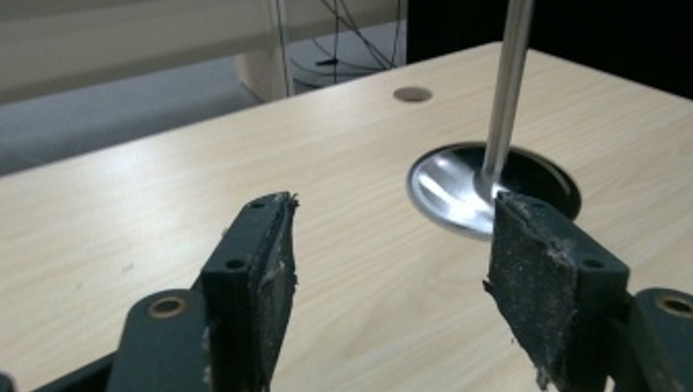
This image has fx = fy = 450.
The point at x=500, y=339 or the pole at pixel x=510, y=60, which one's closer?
The point at x=500, y=339

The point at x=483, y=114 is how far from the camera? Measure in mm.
Around 515mm

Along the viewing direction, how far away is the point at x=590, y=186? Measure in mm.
Around 397mm

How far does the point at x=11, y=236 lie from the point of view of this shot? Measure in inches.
Around 14.2in

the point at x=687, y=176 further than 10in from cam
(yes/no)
Yes

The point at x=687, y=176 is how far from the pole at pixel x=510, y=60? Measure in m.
Around 0.222m

